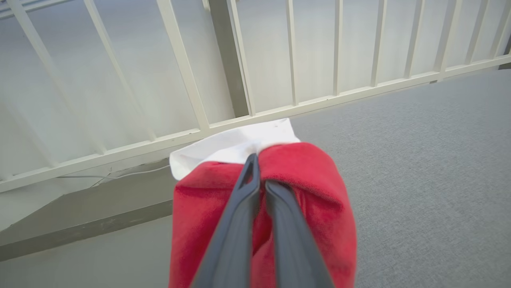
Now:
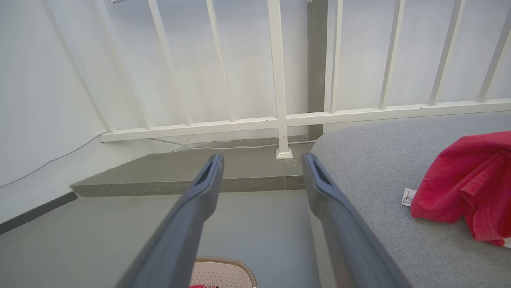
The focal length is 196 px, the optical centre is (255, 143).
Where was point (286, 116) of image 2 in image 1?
[209, 125]
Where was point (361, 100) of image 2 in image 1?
[281, 99]
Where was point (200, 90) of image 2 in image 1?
[113, 112]
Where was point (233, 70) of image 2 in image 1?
[147, 85]
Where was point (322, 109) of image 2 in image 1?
[247, 113]
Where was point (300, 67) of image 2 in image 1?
[217, 74]
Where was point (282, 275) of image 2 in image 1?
out of view
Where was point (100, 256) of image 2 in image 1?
out of view
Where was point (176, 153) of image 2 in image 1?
[97, 187]
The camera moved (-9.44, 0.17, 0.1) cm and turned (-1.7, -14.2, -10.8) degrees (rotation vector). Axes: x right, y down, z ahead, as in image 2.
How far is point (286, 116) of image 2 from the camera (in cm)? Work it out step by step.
Match in image 1: (209, 125)
Lens distortion: small
Corrected for the turn = (209, 125) rotated by (1.7, 14.2, 10.8) degrees = (263, 116)
Shift in x = 263 - 286 = -23 px
Pixels from centre = 263 - 255 = 8 px
Depth = (focal length × move right - pixels from centre × move ahead) / shift = (196 × (-9.44) - 8 × 0.1) / (-23) = (-1850.24 - 0.8) / (-23) = -1851.04 / (-23) = 80.5 cm
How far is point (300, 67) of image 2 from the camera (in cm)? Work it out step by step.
Match in image 1: (217, 74)
Lens distortion: small
Corrected for the turn = (217, 74) rotated by (1.7, 14.2, 10.8) degrees = (280, 67)
Shift in x = 280 - 300 = -20 px
Pixels from centre = 280 - 255 = 25 px
Depth = (focal length × move right - pixels from centre × move ahead) / shift = (196 × (-9.44) - 25 × 0.1) / (-20) = (-1850.24 - 2.5) / (-20) = -1852.74 / (-20) = 92.6 cm
